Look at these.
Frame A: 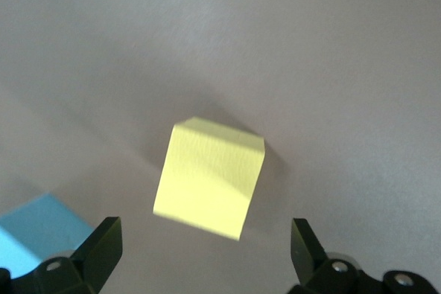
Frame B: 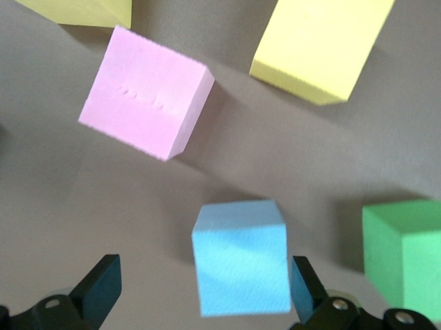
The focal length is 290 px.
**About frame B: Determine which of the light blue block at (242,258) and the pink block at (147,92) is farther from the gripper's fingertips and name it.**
the pink block

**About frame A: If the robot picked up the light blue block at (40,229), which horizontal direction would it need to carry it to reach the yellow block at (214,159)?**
right

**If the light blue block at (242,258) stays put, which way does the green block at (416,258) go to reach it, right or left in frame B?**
left

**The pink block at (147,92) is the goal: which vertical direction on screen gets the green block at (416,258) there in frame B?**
up

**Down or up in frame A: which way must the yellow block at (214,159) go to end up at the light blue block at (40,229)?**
down

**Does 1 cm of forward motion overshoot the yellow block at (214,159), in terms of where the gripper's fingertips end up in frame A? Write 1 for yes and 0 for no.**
0

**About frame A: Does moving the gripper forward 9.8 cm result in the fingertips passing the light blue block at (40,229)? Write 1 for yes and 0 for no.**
1

